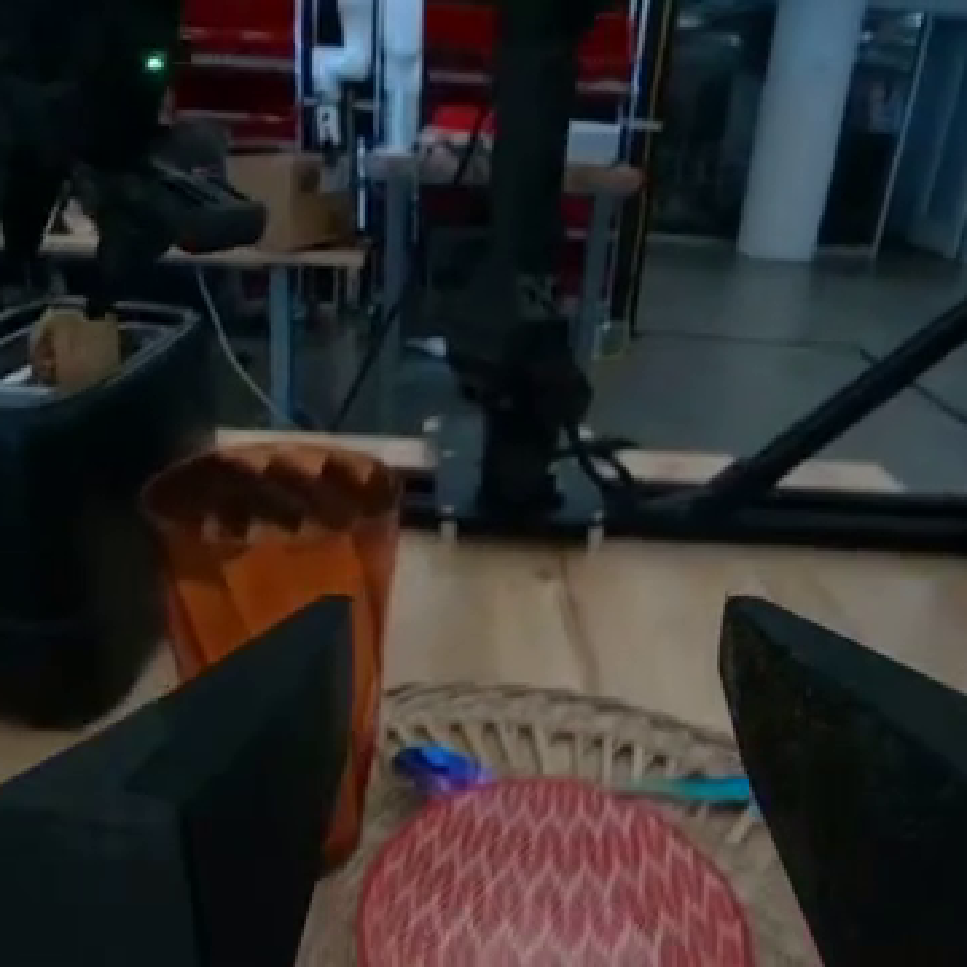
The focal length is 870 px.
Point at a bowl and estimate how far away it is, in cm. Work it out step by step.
Location: (551, 885)
Endpoints: (366, 871), (723, 871)
Size in the image = 723 - 366 = 357 px
Actual size ≈ 11.7 cm
Depth = focal length · actual size / size in the image = 870 · 11.7 / 357 = 28.5 cm
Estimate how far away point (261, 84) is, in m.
3.877
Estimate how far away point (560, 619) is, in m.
0.546
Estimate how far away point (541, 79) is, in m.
0.532
